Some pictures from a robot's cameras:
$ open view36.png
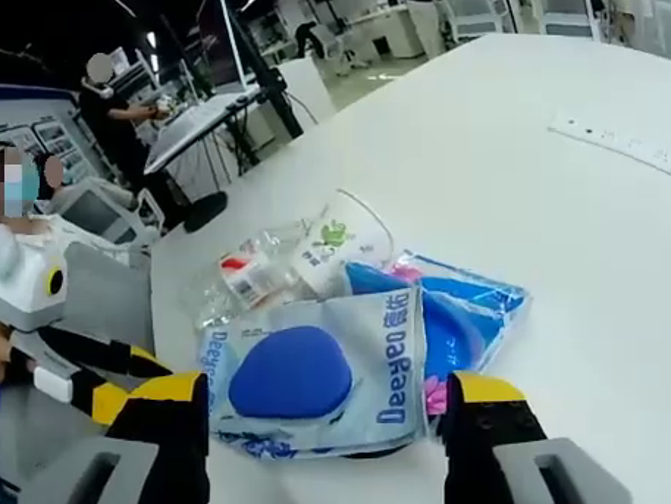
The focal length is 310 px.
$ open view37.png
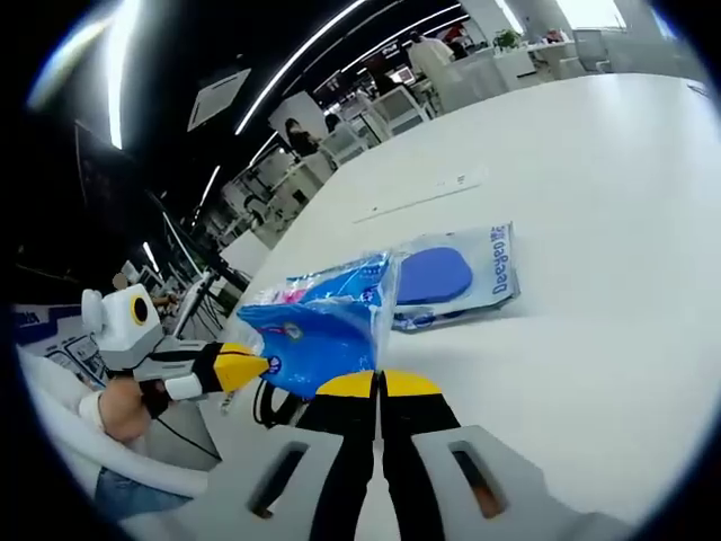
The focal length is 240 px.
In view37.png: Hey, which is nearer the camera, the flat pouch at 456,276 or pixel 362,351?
Pixel 362,351.
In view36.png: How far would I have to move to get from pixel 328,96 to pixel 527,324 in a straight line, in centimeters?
214.6 centimeters.
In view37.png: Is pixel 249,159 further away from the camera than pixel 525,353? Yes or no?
Yes.
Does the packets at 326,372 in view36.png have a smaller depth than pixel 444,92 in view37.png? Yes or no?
Yes.
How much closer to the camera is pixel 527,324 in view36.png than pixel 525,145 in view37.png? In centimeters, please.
14.4 centimeters.
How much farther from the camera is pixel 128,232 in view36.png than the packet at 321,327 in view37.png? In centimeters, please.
131.7 centimeters.
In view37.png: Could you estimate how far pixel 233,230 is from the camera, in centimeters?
493.7 centimeters.
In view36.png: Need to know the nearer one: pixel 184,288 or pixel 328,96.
Pixel 184,288.
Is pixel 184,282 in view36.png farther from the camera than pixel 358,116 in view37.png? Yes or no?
No.
